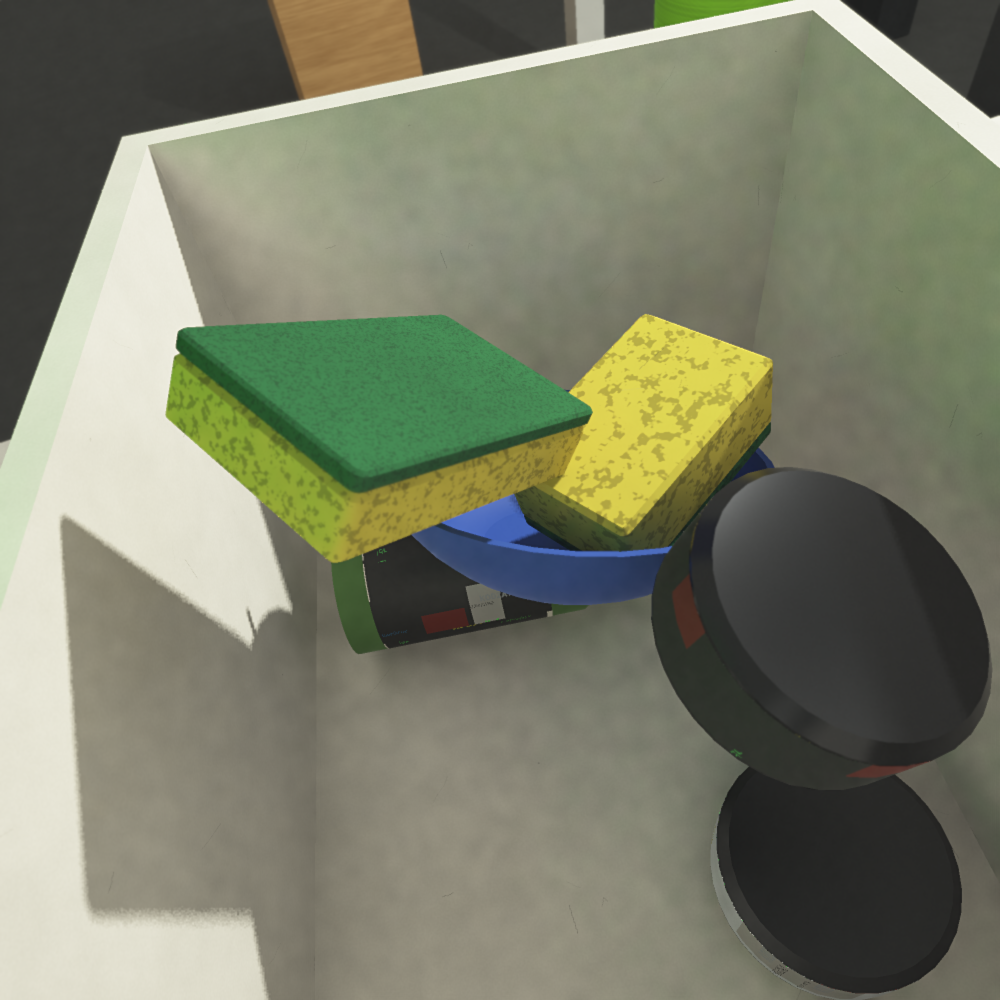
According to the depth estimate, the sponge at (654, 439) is 253 millimeters from the camera.
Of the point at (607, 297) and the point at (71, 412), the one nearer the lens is the point at (71, 412).
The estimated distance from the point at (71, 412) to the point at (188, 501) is 70 millimeters.
